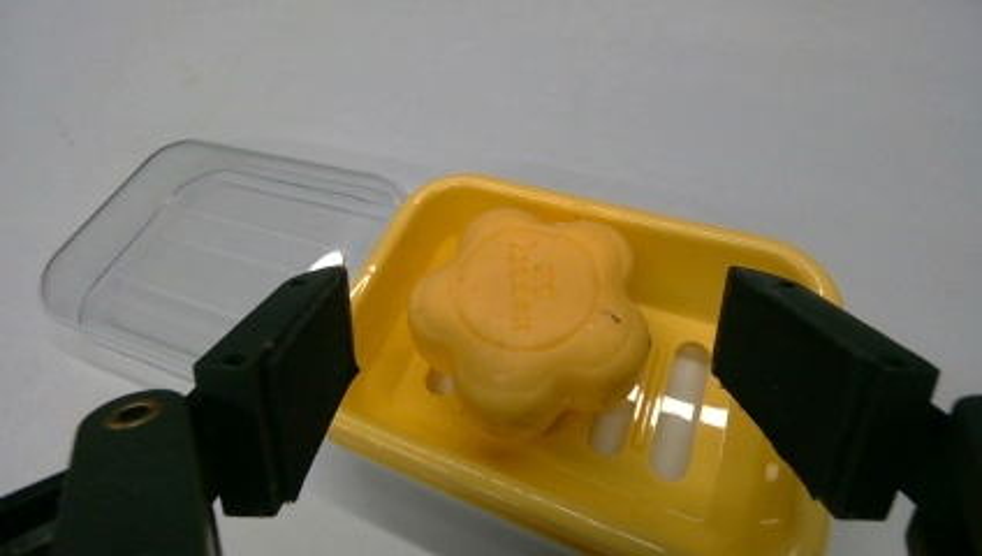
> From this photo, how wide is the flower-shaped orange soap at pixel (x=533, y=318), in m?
0.058 m
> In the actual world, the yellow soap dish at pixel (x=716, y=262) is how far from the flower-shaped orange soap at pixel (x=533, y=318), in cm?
6.1 cm
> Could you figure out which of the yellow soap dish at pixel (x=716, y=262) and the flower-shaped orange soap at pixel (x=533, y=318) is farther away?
the yellow soap dish
